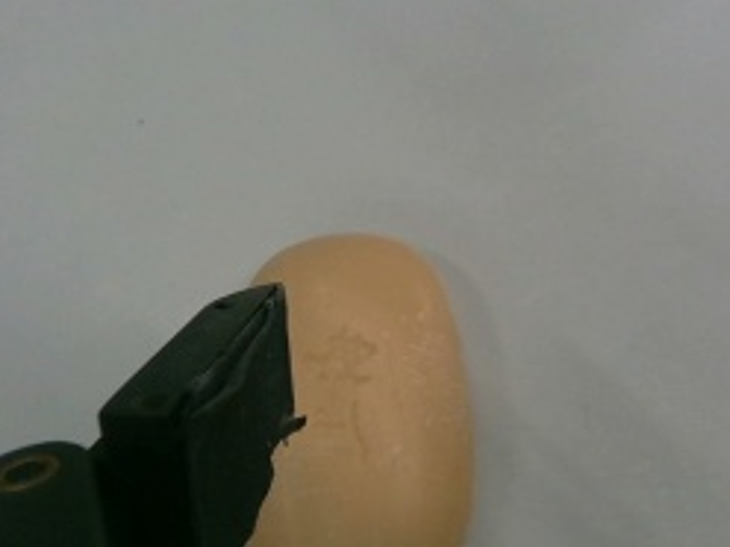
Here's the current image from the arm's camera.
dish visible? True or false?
False
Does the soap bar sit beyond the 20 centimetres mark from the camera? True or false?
False
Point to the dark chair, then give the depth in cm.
The camera can't see the dark chair from here.
